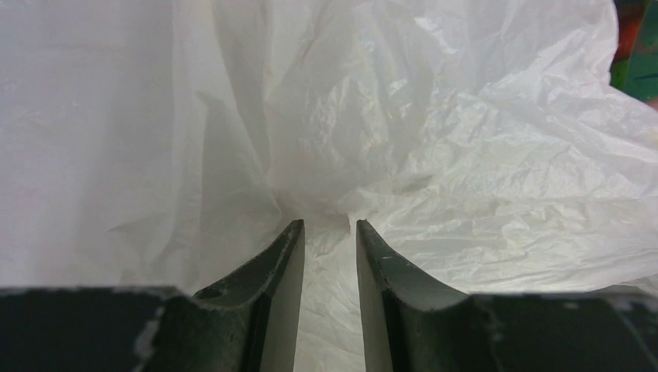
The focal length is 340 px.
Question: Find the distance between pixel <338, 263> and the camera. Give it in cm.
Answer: 17.8

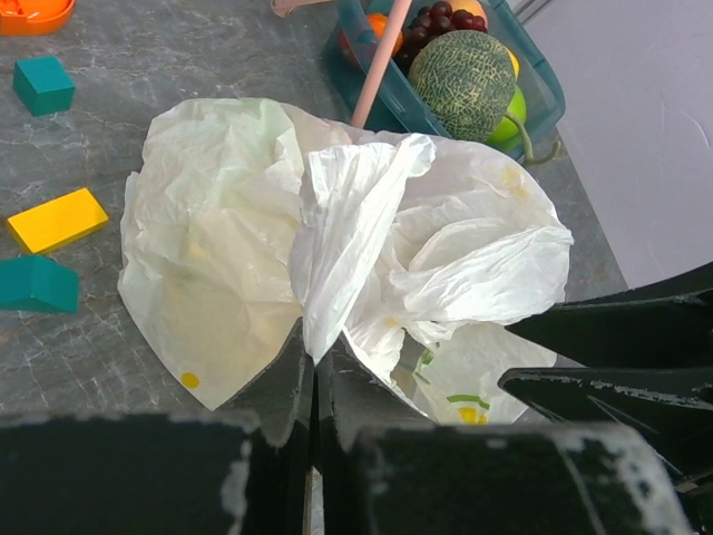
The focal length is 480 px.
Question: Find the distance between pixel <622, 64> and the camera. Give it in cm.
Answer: 81.0

